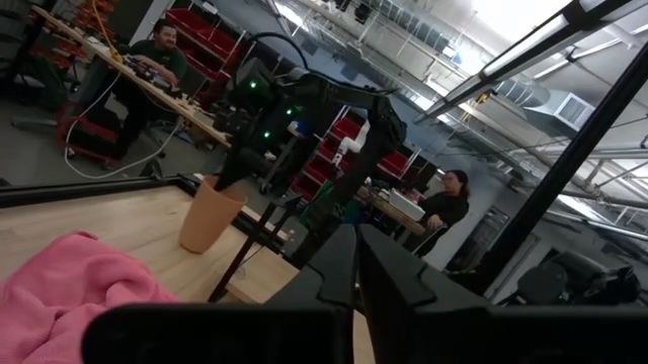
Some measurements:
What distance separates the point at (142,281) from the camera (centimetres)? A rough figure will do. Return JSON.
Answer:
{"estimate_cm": 39}
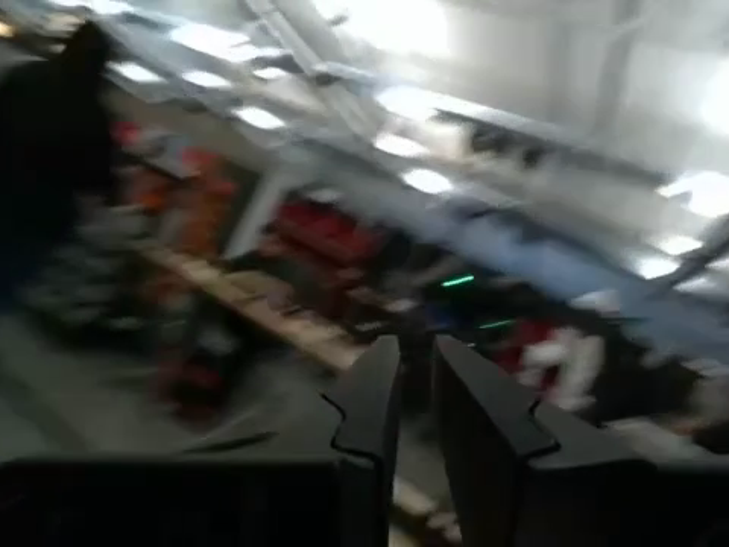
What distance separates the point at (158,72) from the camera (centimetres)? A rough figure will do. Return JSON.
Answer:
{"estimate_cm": 424}
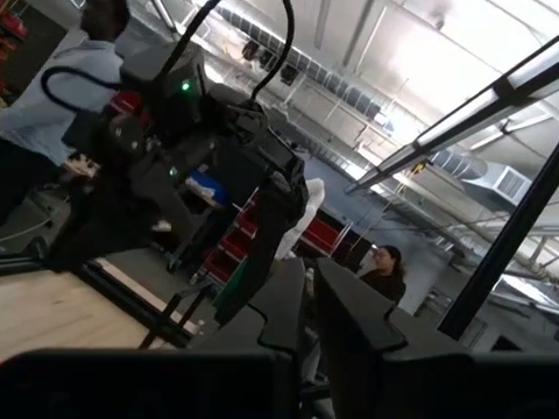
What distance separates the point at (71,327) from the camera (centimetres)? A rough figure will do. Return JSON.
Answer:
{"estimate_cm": 59}
